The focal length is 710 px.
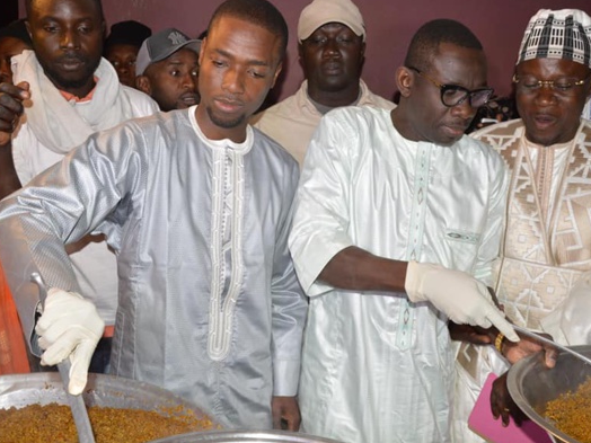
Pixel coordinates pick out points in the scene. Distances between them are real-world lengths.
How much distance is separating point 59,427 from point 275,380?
801mm

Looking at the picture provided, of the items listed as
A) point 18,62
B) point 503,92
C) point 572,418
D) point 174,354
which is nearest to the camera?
point 572,418

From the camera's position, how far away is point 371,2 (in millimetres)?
4461

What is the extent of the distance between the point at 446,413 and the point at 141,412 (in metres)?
1.08

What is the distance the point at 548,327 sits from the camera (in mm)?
2164

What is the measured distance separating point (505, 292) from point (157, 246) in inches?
45.1

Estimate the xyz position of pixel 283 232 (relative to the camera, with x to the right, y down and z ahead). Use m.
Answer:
(-0.03, 0.03, 2.03)

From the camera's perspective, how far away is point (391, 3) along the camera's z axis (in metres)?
4.49

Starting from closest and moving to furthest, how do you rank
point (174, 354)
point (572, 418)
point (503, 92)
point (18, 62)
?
point (572, 418), point (174, 354), point (18, 62), point (503, 92)

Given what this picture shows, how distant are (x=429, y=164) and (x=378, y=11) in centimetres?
260

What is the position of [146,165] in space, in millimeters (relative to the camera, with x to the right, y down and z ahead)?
(-383, -145, 1820)

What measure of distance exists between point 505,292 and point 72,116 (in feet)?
5.06

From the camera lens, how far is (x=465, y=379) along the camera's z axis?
2311mm

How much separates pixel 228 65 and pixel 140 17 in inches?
106

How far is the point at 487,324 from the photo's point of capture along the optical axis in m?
1.76

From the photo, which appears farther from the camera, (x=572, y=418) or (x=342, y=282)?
(x=342, y=282)

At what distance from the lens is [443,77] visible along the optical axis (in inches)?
79.8

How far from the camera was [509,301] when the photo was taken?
2.28 m

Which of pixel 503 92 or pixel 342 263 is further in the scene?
pixel 503 92

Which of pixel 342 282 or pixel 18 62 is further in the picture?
pixel 18 62

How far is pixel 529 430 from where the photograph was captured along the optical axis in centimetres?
206

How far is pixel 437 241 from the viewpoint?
2126 millimetres

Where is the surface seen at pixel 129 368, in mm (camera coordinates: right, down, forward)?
(-434, 383, 1856)
